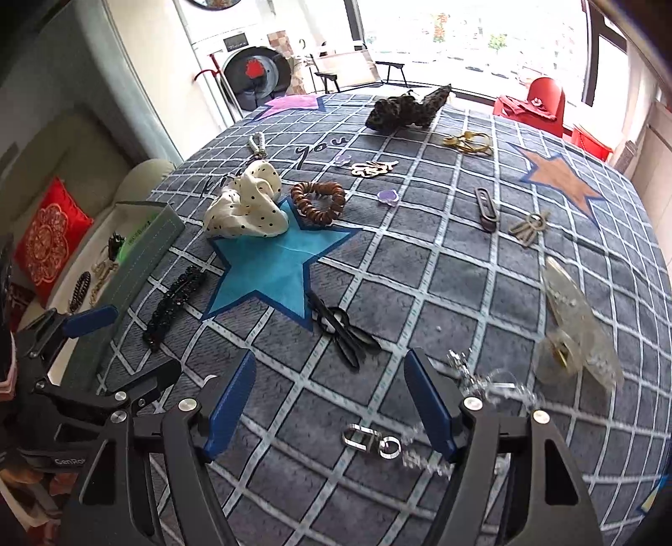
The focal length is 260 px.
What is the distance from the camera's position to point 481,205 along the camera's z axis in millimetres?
182

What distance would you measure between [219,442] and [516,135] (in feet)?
1.446

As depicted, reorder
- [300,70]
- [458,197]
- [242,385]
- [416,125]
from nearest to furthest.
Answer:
[242,385], [458,197], [416,125], [300,70]

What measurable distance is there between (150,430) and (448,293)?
0.168m

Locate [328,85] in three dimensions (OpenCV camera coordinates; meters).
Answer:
(0.000, -1.143, 1.143)

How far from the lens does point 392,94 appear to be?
1150 mm

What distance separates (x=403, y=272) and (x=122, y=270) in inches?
9.68

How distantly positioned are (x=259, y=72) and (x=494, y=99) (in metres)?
1.594

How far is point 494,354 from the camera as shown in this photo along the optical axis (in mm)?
124

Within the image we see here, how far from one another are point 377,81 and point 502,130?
145.9 cm

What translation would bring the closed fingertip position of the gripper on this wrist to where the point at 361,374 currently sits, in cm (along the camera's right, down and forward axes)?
(1.7, 1.1, 0.7)

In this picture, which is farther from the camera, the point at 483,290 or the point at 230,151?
the point at 230,151

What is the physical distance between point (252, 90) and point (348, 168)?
67.80 inches

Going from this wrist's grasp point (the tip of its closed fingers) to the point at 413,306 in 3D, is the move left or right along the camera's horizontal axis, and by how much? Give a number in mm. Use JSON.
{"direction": "right", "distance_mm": 51}

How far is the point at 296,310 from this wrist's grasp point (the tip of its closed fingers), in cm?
4.7

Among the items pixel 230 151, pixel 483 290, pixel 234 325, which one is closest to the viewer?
pixel 483 290

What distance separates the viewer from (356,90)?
123.6 centimetres

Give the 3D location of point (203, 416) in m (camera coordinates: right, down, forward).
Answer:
(-0.039, 0.041, 0.067)

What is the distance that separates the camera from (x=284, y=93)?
140.7cm

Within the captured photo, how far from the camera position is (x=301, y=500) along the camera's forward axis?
0.335ft

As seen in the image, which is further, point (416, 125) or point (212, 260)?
point (416, 125)

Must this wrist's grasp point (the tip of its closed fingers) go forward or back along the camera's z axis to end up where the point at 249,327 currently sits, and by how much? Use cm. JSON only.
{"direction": "forward", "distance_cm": 3.6}

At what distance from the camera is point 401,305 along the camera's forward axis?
153 mm

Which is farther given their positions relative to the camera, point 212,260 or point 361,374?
point 212,260

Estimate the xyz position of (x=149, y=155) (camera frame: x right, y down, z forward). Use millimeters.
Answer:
(-697, -514, 733)

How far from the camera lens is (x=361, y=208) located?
20.5 cm

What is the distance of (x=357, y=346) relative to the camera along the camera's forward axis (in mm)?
144
